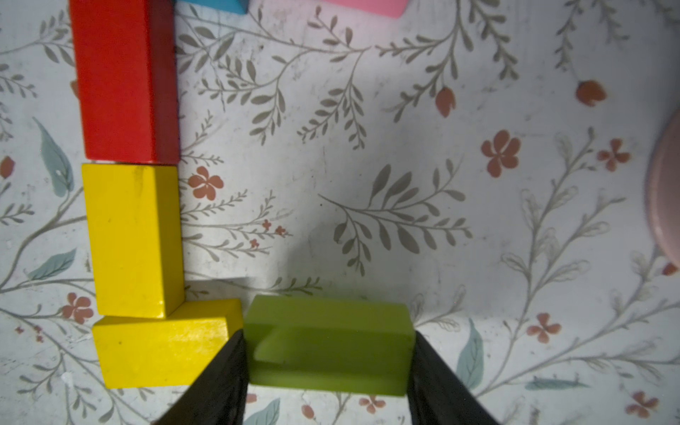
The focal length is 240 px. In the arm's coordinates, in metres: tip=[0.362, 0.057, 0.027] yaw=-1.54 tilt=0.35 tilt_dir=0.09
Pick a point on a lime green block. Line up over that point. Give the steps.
Lime green block: pixel (322, 344)
Where the gripper would land: (331, 344)
Offset right in the picture ≈ -0.003 m
Offset up in the picture ≈ 0.008 m
Picture right, in the arm's axes = (cos(yaw), sin(yaw)) = (cos(-1.54), sin(-1.54)) = (0.031, -1.000)
Picture up, in the arm's axes = (-sin(yaw), cos(yaw)) = (1.000, 0.031)
Move = offset right × picture right + offset up × picture up = -0.003 × (0.031, -1.000) + 0.008 × (1.000, 0.031) = (0.008, 0.003) m
Goal = tip + move = (0.362, 0.057) + (0.008, 0.003) = (0.370, 0.060) m
Distance to move = √(0.008² + 0.003²) = 0.009 m
Lined up before the move (within 0.02 m)? 0.009 < 0.02, so yes
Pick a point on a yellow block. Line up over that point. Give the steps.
Yellow block: pixel (131, 193)
Where the gripper would land: (331, 344)
Offset right in the picture ≈ -0.080 m
Offset up in the picture ≈ 0.055 m
Picture right, in the arm's axes = (cos(yaw), sin(yaw)) = (cos(-1.54), sin(-1.54)) = (0.031, -1.000)
Picture up, in the arm's axes = (-sin(yaw), cos(yaw)) = (1.000, 0.031)
Move = offset right × picture right + offset up × picture up = -0.080 × (0.031, -1.000) + 0.055 × (1.000, 0.031) = (0.053, 0.082) m
Goal = tip + move = (0.362, 0.057) + (0.053, 0.082) = (0.415, 0.139) m
Distance to move = √(0.053² + 0.082²) = 0.098 m
Lined up before the move (within 0.02 m)? 0.098 ≥ 0.02, so no
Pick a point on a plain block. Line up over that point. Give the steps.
Plain block: pixel (124, 33)
Where the gripper would land: (331, 344)
Offset right in the picture ≈ -0.077 m
Offset up in the picture ≈ 0.109 m
Picture right, in the arm's axes = (cos(yaw), sin(yaw)) = (cos(-1.54), sin(-1.54)) = (0.031, -1.000)
Picture up, in the arm's axes = (-sin(yaw), cos(yaw)) = (1.000, 0.031)
Move = offset right × picture right + offset up × picture up = -0.077 × (0.031, -1.000) + 0.109 × (1.000, 0.031) = (0.107, 0.080) m
Goal = tip + move = (0.362, 0.057) + (0.107, 0.080) = (0.469, 0.137) m
Distance to move = √(0.107² + 0.080²) = 0.134 m
Lined up before the move (within 0.02 m)? 0.134 ≥ 0.02, so no
